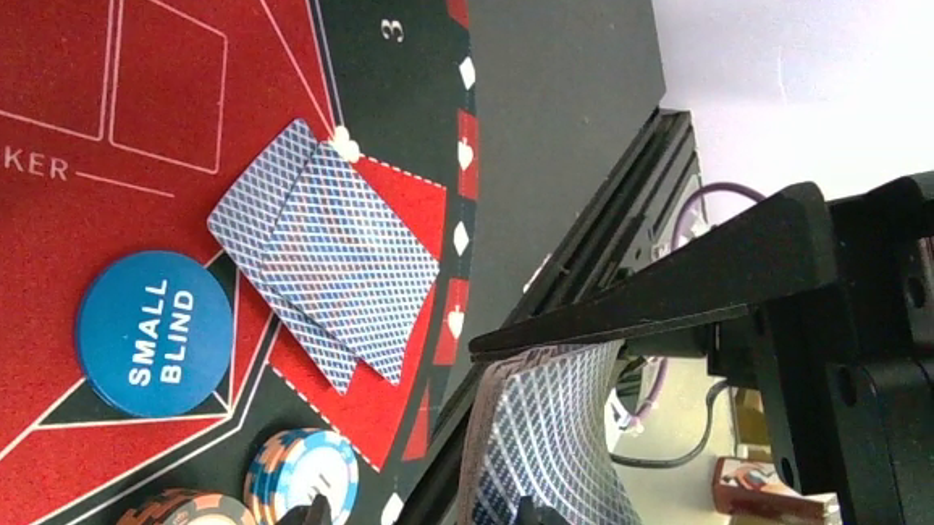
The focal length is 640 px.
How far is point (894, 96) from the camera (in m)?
0.564
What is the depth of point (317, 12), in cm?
23.5
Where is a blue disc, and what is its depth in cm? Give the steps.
Position in the image: (155, 319)
Opposite edges: (154, 252), (154, 417)
Apparent span = 417 − 252 = 165 px
Actual span ≈ 4.7 cm
Distance from the camera = focal length × actual span ÷ apparent span = 640 × 4.7 ÷ 165 = 18.2 cm
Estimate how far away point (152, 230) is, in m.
0.184
